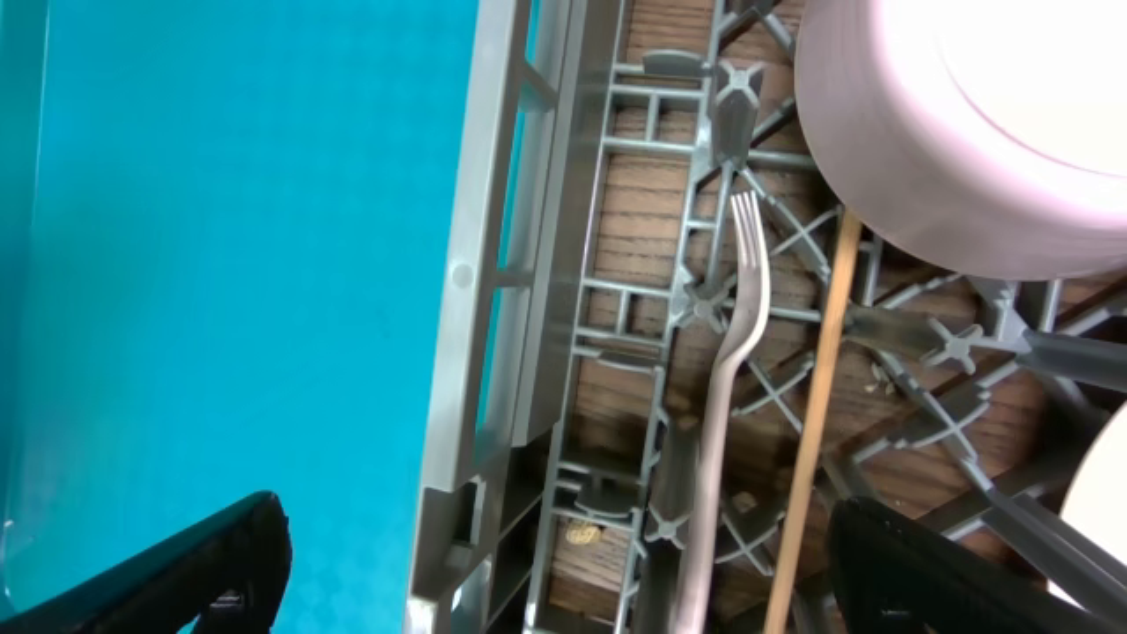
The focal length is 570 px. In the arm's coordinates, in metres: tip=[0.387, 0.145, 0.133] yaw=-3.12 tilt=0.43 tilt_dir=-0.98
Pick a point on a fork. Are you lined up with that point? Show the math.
Fork: pixel (752, 275)
Where the gripper would land: (643, 381)
Offset right in the image ≈ 0.037 m
Offset up in the image ≈ 0.042 m
Image right, in the arm's axes = (cos(yaw), sin(yaw)) = (cos(-3.12), sin(-3.12)) = (-1.000, -0.022)
Image up, in the arm's axes = (-sin(yaw), cos(yaw)) = (0.022, -1.000)
Move = offset right · image right + offset up · image up = 0.037 · (-1.000, -0.022) + 0.042 · (0.022, -1.000) = (-0.036, -0.043) m
New position = tip + move = (0.387, 0.145) + (-0.036, -0.043) = (0.351, 0.102) m
Distance to move = √((-0.036)² + (-0.043)²) = 0.056 m
Lined up (within 0.02 m)? 0.056 ≥ 0.02, so no
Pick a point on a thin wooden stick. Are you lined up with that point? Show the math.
Thin wooden stick: pixel (803, 474)
Where the gripper would land: (643, 381)
Offset right in the image ≈ 0.056 m
Offset up in the image ≈ -0.023 m
Image right, in the arm's axes = (cos(yaw), sin(yaw)) = (cos(-3.12), sin(-3.12)) = (-1.000, -0.022)
Image up, in the arm's axes = (-sin(yaw), cos(yaw)) = (0.022, -1.000)
Move = offset right · image right + offset up · image up = 0.056 · (-1.000, -0.022) + (-0.023) · (0.022, -1.000) = (-0.057, 0.022) m
New position = tip + move = (0.387, 0.145) + (-0.057, 0.022) = (0.330, 0.167) m
Distance to move = √((-0.057)² + 0.022²) = 0.061 m
Lined up (within 0.02 m)? 0.061 ≥ 0.02, so no
